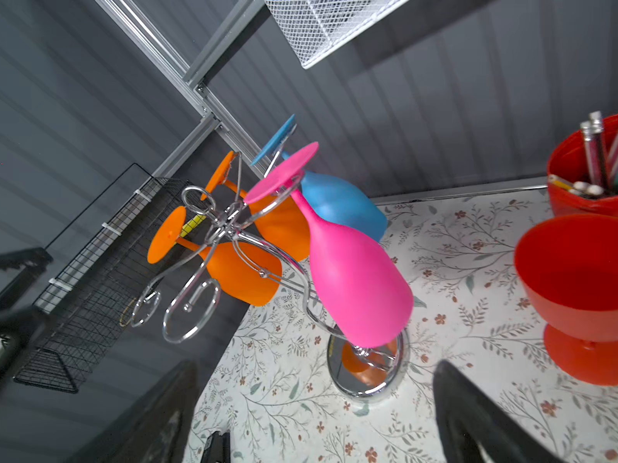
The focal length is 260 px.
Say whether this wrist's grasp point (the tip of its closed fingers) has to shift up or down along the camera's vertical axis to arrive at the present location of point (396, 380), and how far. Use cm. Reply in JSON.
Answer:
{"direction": "down", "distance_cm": 15.5}

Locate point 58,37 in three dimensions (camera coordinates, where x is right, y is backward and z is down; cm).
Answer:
(-49.4, -51.7, -36.2)

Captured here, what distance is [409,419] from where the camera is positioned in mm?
351

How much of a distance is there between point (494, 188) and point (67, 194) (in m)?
0.82

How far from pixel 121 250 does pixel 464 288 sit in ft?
2.21

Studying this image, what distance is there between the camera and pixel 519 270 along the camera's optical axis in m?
0.22

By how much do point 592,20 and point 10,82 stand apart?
2.893ft

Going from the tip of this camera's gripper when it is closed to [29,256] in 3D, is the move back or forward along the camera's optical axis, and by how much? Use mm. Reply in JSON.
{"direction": "forward", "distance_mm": 109}

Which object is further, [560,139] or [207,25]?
[207,25]

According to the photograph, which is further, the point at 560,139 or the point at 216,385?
the point at 216,385

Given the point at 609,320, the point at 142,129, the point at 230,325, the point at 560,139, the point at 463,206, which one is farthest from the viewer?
the point at 230,325

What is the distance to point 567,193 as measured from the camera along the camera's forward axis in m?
0.24

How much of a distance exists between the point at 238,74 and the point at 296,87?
149 millimetres

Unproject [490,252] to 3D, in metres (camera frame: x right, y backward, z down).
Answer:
(0.289, -0.407, 0.030)

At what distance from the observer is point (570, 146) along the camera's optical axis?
0.27 metres

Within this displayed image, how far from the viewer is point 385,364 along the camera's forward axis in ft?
1.29

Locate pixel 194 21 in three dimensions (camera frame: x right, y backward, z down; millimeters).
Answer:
(-237, -534, -409)

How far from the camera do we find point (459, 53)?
14.29 inches

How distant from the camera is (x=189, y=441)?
0.58 metres

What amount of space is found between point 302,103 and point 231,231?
1.301 feet

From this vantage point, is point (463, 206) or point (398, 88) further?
point (463, 206)

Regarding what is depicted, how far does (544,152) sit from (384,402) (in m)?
0.45

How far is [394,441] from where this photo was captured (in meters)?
0.35

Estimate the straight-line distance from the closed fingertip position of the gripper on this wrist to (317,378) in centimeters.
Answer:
42.9

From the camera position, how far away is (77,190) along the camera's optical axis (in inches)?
21.08

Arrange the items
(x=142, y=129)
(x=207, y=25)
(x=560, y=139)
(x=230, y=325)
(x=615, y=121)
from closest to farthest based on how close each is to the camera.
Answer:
1. (x=615, y=121)
2. (x=560, y=139)
3. (x=207, y=25)
4. (x=142, y=129)
5. (x=230, y=325)

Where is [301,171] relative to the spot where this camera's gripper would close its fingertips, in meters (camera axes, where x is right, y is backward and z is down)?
(-0.007, -0.102, -0.091)
